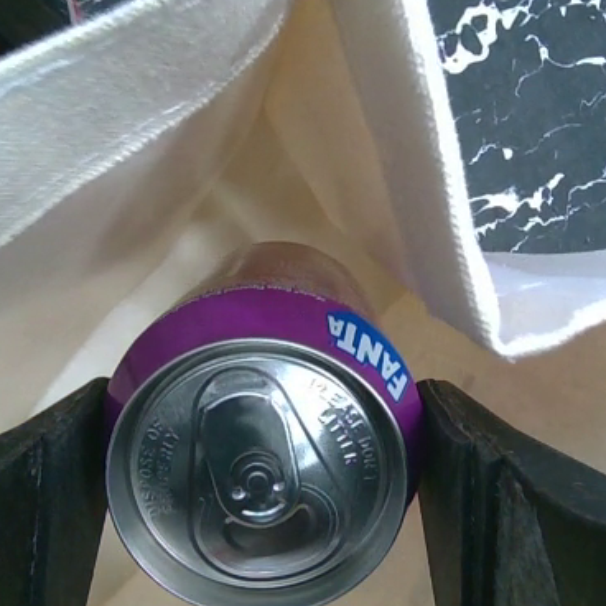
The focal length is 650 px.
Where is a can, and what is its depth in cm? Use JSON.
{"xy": [265, 409], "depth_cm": 11.2}
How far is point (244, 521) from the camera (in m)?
0.115
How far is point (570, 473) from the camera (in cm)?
8.8
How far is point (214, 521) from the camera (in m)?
0.116
